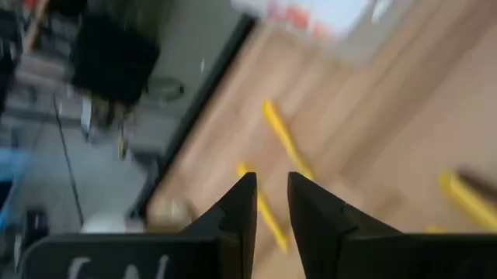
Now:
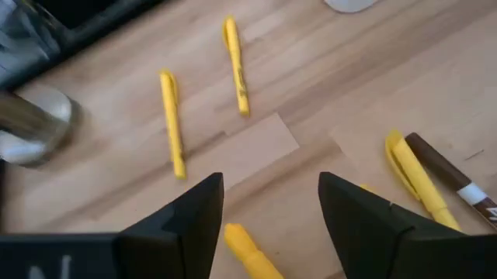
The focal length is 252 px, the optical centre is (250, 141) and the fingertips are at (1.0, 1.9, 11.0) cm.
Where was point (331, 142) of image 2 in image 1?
[393, 193]
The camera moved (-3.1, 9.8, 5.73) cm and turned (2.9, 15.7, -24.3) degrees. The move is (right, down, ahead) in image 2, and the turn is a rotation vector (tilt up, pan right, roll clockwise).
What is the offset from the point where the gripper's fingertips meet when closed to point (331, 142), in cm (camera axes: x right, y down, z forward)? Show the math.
In image 1: (393, 193)
Lens distortion: small
With the camera's turn undone = (393, 193) rotated by (-2.9, -15.7, 24.3) degrees = (283, 237)
Disparity in y = 237 - 142 = 95 px
Pixels from centre = 237 - 141 = 96 px
Depth = (focal length * move down - pixels from centre * move ahead) / disparity = (252 * 9.8 - 96 * 5.73) / 95 = (2469.6 - 550.08) / 95 = 1919.52 / 95 = 20.2 cm
Right of the camera = (x - centre x) * depth / focal length = (331 - 250) * 20.2 / 252 = 6.5 cm
Down from the camera = (y - centre y) * depth / focal length = (142 - 141) * 20.2 / 252 = 0.1 cm
From the fingertips = (right, down, depth) - fingertips = (6.5, 0.1, 20.2) - (1.0, 1.9, 11.0) = (5.5, -1.8, 9.2) cm
Would the fingertips close on that exact spot? no
